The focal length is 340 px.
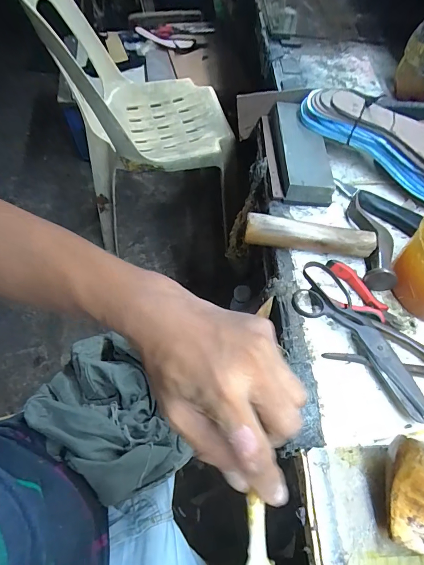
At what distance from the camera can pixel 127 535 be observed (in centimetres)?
39.2

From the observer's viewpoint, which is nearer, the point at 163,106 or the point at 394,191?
the point at 394,191

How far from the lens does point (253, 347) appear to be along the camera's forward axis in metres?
0.21

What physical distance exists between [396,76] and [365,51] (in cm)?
13.9

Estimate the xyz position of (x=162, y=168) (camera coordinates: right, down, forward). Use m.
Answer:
(-0.136, -0.320, 1.008)

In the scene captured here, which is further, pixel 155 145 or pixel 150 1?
pixel 150 1

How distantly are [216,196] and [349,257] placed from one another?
42.20 inches

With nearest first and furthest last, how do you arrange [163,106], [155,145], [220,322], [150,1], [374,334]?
[220,322], [374,334], [155,145], [163,106], [150,1]

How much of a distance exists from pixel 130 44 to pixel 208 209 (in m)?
0.84

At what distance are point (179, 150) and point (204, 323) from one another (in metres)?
0.90

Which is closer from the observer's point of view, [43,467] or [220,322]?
[220,322]

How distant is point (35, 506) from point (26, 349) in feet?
3.08

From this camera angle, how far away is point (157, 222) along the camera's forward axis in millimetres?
1513

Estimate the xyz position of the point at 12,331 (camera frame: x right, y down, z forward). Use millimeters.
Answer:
(-654, 170, 1149)

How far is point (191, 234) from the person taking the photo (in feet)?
4.79

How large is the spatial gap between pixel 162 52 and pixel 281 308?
156.8 centimetres

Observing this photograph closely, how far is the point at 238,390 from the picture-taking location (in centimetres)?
19.2

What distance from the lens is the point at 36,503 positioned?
28.9cm

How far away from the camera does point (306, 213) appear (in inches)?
17.51

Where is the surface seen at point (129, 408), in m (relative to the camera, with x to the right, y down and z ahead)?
(-0.105, 0.162, 0.424)

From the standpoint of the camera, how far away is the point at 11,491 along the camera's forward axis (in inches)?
11.25

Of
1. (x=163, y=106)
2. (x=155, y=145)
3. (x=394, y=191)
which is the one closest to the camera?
(x=394, y=191)

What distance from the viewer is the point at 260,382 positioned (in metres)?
0.20
